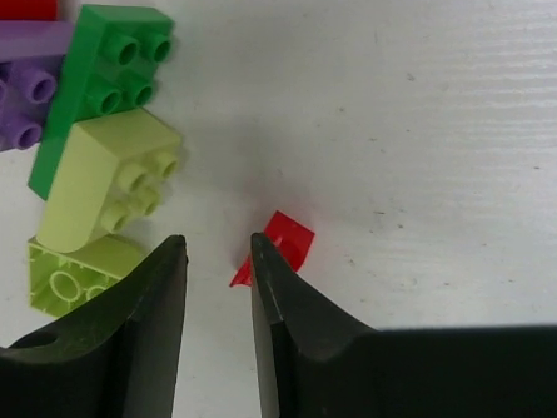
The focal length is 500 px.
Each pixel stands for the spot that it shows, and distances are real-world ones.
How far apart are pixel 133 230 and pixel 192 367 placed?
0.215ft

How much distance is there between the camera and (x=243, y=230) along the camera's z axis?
176 mm

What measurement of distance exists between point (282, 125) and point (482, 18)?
0.06 m

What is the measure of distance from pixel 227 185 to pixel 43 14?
3.15 inches

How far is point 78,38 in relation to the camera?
0.13 m

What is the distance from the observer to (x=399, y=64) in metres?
0.14

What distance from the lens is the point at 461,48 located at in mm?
135

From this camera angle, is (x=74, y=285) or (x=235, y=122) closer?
(x=235, y=122)

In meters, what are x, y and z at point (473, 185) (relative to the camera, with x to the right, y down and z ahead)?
(0.057, -0.007, 0.150)

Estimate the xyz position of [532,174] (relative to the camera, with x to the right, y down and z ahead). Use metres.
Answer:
(0.071, -0.010, 0.145)

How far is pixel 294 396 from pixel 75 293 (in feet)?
0.51

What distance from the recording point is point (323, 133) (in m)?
0.15

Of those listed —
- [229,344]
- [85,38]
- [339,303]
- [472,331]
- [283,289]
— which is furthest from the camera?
[229,344]

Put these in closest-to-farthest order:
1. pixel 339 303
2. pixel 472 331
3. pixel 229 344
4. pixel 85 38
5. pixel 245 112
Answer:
pixel 472 331
pixel 85 38
pixel 245 112
pixel 339 303
pixel 229 344

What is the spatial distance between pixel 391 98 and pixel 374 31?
19 mm

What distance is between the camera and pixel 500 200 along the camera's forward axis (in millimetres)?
150

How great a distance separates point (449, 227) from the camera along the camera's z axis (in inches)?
6.17

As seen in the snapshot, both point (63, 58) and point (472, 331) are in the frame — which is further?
point (63, 58)

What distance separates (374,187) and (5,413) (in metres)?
0.13

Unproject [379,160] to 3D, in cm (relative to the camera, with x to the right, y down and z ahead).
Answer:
(3.1, -1.5, 15.3)

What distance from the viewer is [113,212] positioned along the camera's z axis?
0.479ft

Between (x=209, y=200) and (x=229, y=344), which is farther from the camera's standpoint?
(x=229, y=344)

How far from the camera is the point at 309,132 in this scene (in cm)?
15.5
